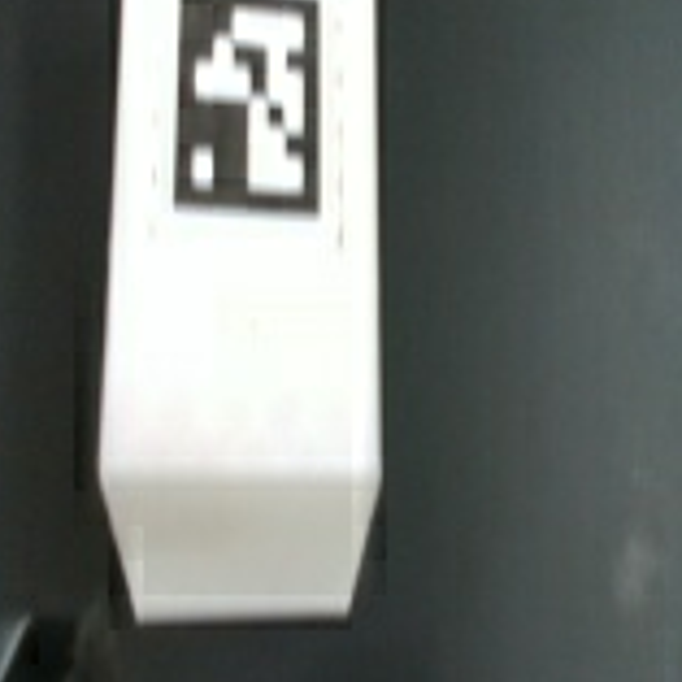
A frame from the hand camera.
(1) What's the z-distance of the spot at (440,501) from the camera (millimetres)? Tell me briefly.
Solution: About 126 mm from the camera.
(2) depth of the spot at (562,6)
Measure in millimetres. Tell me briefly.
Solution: 143 mm, roughly.
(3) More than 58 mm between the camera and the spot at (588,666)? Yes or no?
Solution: yes
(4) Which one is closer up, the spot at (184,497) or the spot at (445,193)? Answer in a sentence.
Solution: The spot at (184,497) is nearer the lens.
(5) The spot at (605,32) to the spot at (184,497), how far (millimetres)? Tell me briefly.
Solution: 106 mm or so.
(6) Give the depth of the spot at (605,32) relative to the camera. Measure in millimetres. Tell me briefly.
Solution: Looks like 144 mm.
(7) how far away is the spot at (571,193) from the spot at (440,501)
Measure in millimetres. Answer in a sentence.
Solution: The distance is about 45 mm.
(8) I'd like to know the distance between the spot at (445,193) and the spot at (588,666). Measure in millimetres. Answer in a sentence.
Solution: My estimate is 56 mm.
